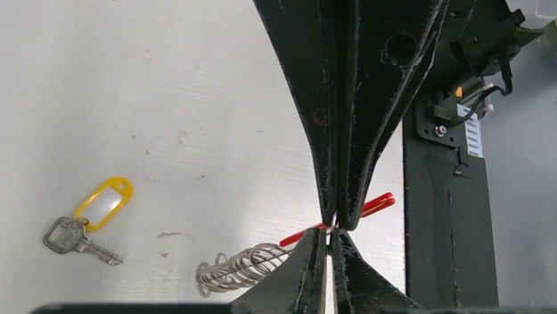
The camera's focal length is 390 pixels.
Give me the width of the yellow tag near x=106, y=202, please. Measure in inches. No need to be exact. ~1 inch
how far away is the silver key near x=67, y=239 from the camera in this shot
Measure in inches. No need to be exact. ~11 inches
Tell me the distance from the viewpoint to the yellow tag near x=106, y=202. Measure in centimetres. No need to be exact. ~30 centimetres
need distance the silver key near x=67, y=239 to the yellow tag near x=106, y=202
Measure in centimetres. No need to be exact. ~4 centimetres
